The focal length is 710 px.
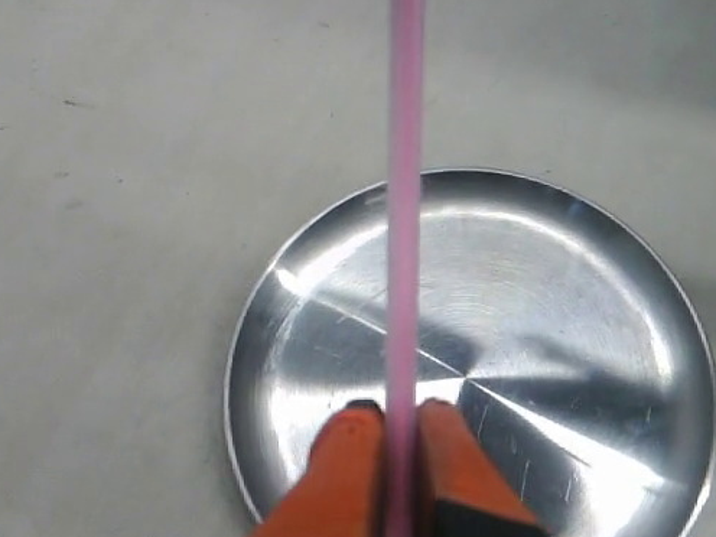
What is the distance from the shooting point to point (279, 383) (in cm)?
40.1

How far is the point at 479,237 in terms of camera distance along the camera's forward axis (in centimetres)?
43.1

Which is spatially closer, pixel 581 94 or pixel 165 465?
pixel 165 465

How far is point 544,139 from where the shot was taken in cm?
45.9

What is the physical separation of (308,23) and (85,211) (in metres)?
0.204

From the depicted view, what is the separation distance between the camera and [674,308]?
38.8cm

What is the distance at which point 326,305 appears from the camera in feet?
1.379

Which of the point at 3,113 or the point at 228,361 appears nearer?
the point at 228,361

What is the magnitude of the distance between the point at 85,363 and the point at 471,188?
0.249 metres

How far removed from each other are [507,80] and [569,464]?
0.258 metres

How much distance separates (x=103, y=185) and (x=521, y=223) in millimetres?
269

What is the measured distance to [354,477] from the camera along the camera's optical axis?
0.293 feet

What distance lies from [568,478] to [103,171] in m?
0.343

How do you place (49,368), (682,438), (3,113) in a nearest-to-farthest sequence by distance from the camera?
(682,438) < (49,368) < (3,113)

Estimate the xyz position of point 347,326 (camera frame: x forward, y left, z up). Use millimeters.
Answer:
(414, 6, -34)

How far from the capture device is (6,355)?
42.2cm

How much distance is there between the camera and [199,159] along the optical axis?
1.555 ft

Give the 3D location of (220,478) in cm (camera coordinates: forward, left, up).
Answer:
(38.0, 7.2, -11.0)

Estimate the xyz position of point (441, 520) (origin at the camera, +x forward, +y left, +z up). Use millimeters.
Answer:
(79, -9, -28)

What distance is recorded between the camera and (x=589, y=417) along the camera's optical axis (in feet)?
1.242

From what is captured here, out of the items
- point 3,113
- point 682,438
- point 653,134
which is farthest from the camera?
point 3,113

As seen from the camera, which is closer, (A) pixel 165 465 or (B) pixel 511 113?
(A) pixel 165 465

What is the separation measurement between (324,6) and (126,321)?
26.9 centimetres
